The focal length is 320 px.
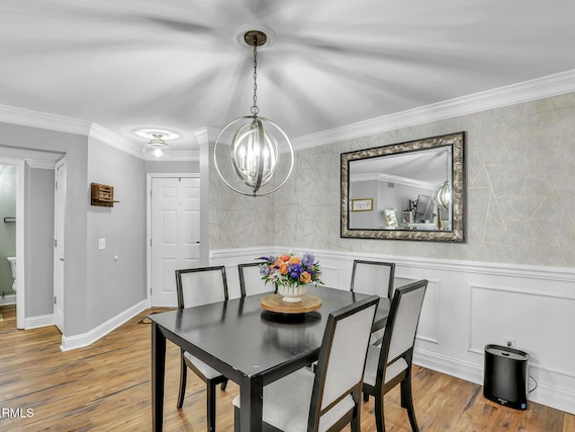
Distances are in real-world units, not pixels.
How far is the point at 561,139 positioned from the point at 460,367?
2.01m

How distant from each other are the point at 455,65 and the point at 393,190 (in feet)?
4.36

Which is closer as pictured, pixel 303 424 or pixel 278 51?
pixel 303 424

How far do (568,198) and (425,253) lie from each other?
1116mm

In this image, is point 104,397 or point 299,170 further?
point 299,170

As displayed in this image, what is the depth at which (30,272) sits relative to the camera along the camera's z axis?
3.99m

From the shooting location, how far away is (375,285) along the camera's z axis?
2.88 m

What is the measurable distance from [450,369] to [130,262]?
401cm

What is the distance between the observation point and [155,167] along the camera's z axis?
189 inches

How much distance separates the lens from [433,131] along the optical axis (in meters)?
3.05

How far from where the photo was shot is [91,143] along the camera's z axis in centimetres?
350

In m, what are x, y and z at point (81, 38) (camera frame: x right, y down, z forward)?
(-1.20, -1.03, 1.82)

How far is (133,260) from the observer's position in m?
4.48

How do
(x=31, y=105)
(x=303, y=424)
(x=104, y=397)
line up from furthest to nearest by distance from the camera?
(x=31, y=105)
(x=104, y=397)
(x=303, y=424)

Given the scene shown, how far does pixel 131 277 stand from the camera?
4.42m

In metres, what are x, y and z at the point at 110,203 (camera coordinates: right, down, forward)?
(-2.14, -0.15, 3.80)

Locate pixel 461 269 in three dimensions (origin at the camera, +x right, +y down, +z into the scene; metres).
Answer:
(1.53, 0.47, 2.86)

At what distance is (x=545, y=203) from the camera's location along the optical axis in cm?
248

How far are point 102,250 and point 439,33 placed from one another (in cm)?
389

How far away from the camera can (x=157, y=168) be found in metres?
4.81

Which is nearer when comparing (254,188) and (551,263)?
(254,188)

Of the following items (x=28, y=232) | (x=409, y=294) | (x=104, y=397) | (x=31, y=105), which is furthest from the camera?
(x=28, y=232)

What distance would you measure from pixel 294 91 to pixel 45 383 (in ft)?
10.5
